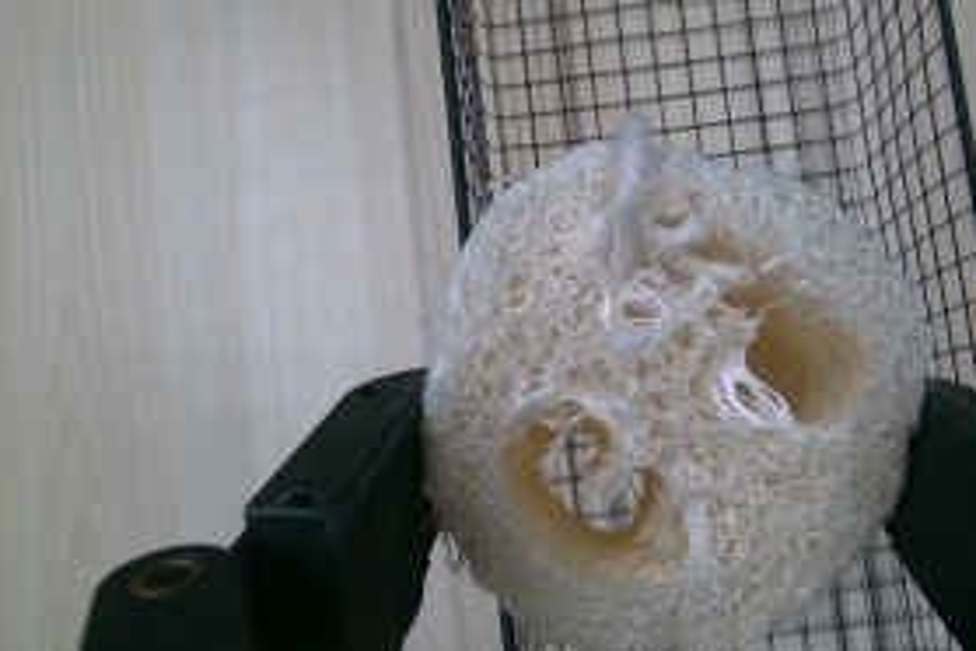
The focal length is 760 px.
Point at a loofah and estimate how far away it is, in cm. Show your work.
Location: (680, 337)
Edge pixels: (575, 647), (759, 170)
Span in the image = √((759 - 575)² + (647 - 170)²) = 511 px
True span ≈ 5.8 cm
Depth = focal length × true span / span in the image = 760 × 5.8 / 511 = 8.6 cm
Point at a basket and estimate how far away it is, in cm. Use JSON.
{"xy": [774, 47], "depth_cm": 30.1}
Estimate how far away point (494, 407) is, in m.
0.08
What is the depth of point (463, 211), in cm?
21.4
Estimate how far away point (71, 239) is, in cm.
29.9
